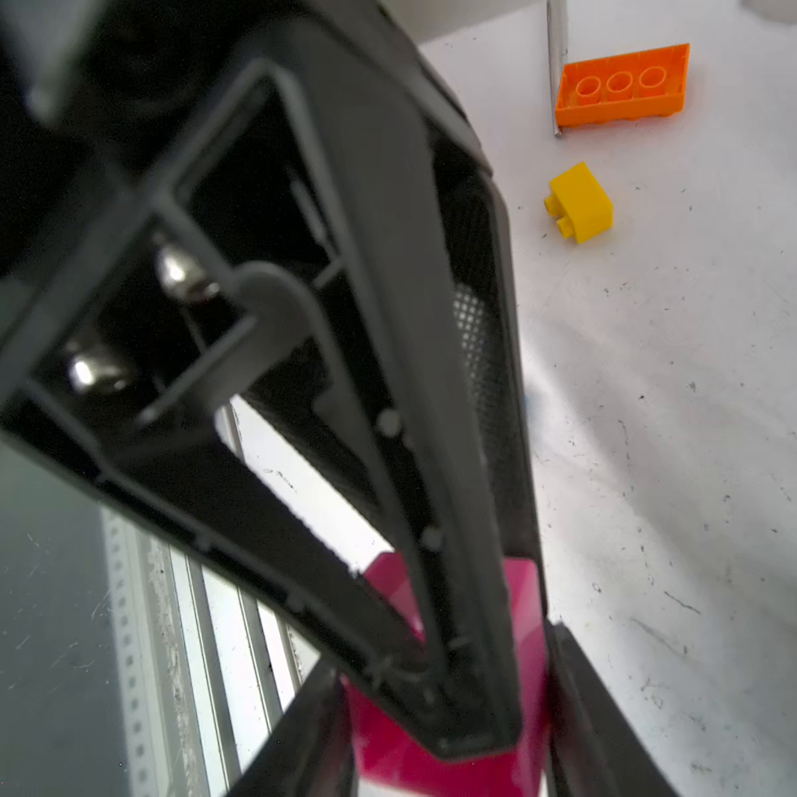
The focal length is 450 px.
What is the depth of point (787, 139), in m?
0.214
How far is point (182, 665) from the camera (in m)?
0.234
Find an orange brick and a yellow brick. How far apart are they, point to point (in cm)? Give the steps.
Orange brick: at (624, 88), depth ≈ 24.9 cm
Yellow brick: at (580, 203), depth ≈ 22.4 cm
Offset in the image plane ≈ 7.7 cm
Depth offset = 24.9 − 22.4 = 2.5 cm
Straight-line distance = √(offset in the image plane² + depth offset²) = √(7.7² + 2.5²) = 8.1 cm
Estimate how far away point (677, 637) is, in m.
0.168
